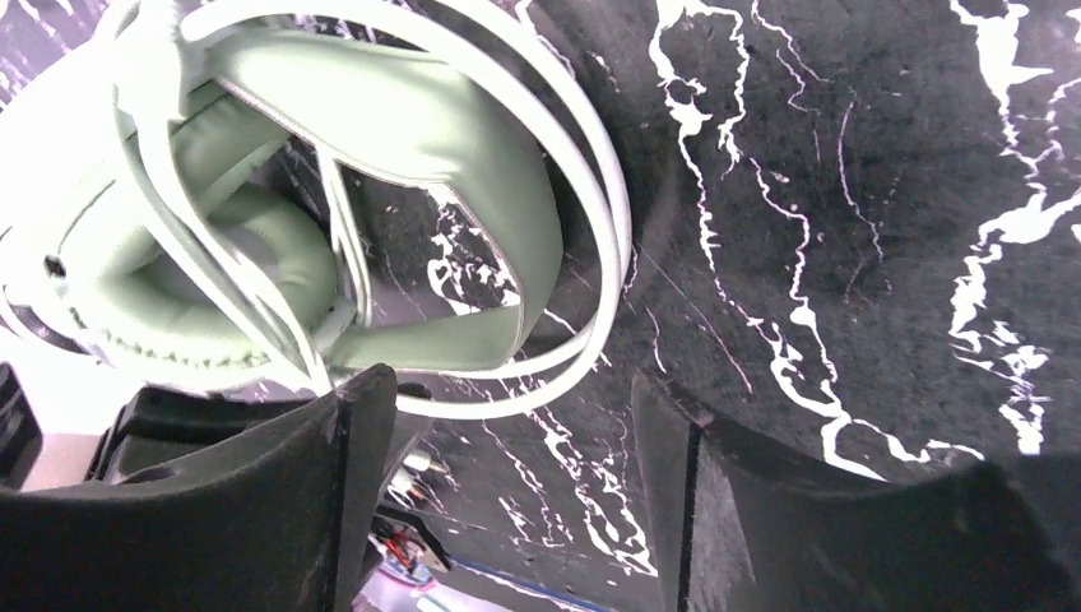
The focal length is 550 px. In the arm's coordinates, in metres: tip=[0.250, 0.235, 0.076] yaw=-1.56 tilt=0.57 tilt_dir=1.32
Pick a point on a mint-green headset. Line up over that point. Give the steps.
Mint-green headset: pixel (212, 82)
Where the gripper would land: (614, 256)
Gap right in the picture: about -0.100 m
Gap up in the picture: about 0.058 m
Picture right, in the arm's axes = (cos(yaw), sin(yaw)) = (cos(-1.56), sin(-1.56)) = (0.011, -1.000)
Picture up, in the arm's axes = (-sin(yaw), cos(yaw)) = (1.000, 0.011)
Move = gap right * picture right + gap up * picture up = -0.100 * (0.011, -1.000) + 0.058 * (1.000, 0.011) = (0.057, 0.101) m
Goal = tip + move = (0.250, 0.235) + (0.057, 0.101) = (0.307, 0.336) m
Length of the move = sqrt(0.057^2 + 0.101^2) = 0.116 m
Lined up before the move (within 0.02 m)? 0.116 >= 0.02, so no
